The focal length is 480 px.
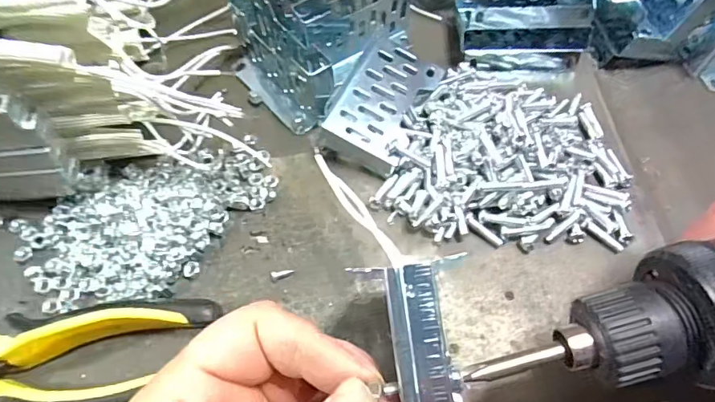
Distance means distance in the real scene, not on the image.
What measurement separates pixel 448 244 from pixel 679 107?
0.588 feet

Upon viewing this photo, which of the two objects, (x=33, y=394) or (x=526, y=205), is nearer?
(x=33, y=394)

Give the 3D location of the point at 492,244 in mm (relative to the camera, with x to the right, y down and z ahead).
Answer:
(69, 22, 239)

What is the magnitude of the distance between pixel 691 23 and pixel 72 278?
1.192ft

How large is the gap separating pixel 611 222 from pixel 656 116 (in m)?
0.096

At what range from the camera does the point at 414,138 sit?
26.0cm

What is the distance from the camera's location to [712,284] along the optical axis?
127mm

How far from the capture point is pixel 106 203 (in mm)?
249

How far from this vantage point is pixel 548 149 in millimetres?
249

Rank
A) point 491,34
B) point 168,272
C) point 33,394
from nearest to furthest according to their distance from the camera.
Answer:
1. point 33,394
2. point 168,272
3. point 491,34

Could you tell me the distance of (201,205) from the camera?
9.60 inches

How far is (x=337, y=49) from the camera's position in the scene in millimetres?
288

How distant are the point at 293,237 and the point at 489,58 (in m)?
0.176

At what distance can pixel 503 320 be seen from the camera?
22.1cm

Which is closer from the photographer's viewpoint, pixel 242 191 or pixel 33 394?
pixel 33 394

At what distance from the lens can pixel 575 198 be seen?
24.4 centimetres

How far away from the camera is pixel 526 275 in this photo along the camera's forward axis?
233 millimetres

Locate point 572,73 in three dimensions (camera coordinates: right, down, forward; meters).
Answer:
(0.135, -0.080, 0.296)

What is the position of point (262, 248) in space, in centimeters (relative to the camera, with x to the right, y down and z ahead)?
(-4.7, 2.4, 23.7)

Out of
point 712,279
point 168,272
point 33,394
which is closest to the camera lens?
point 712,279

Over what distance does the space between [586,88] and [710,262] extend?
0.185 meters

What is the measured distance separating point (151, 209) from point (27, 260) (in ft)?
0.225

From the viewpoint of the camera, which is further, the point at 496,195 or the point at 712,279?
the point at 496,195
